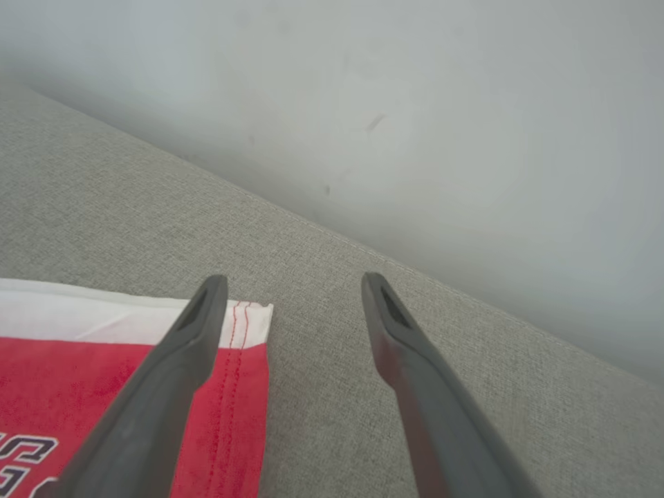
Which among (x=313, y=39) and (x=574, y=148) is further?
(x=313, y=39)

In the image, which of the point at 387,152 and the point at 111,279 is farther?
the point at 387,152

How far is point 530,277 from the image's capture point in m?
0.300

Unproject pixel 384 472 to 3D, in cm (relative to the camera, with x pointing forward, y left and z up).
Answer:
(12.9, -2.1, -8.9)

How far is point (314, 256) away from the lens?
0.201 meters

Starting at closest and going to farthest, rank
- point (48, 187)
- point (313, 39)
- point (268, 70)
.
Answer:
point (48, 187)
point (313, 39)
point (268, 70)

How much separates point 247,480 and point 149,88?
398 mm

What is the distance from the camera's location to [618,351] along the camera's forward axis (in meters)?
0.304

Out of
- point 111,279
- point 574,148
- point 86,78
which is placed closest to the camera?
point 111,279

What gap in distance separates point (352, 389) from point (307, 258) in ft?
0.262

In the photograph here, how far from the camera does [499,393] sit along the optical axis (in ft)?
0.531

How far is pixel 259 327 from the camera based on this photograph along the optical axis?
0.162 meters

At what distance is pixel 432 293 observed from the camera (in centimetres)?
19.9

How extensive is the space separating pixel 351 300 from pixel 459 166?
5.91 inches

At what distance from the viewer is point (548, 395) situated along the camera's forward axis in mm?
166

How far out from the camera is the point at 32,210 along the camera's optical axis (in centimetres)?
18.7

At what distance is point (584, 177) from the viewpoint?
235 millimetres

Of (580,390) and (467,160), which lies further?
(467,160)

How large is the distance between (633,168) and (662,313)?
13.1 centimetres

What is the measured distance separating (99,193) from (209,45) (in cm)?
17.3

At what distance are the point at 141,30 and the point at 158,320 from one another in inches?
12.17

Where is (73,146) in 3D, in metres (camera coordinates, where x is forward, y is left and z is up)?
(0.232, 0.184, 0.073)

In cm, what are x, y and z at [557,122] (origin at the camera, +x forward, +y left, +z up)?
(22.3, -13.9, 7.8)
